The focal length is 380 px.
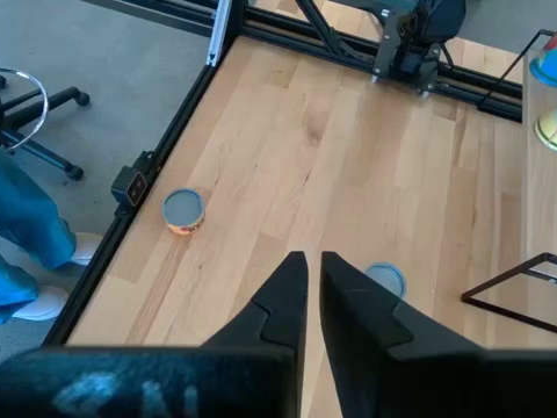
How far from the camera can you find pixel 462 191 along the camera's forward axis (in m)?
0.67

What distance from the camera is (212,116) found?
0.69 m

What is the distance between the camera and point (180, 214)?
0.56 m

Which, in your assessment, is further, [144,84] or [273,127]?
[144,84]

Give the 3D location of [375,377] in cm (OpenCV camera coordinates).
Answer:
(1.7, 2.9, 6.4)

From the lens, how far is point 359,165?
66.9 cm

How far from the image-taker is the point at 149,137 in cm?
162.4

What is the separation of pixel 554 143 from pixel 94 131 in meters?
1.63

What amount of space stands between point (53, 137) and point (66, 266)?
0.60m

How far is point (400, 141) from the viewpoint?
704mm

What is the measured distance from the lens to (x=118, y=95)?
5.627 feet

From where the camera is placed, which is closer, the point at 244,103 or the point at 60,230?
the point at 244,103

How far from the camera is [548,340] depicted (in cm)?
55.7

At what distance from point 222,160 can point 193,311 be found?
0.848 feet

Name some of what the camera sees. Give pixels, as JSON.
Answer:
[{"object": "wheeled office chair", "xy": [9, 99]}]

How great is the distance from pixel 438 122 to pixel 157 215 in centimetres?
55.4

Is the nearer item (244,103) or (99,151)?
(244,103)

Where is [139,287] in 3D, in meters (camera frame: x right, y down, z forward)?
(-0.200, 0.113, 0.534)
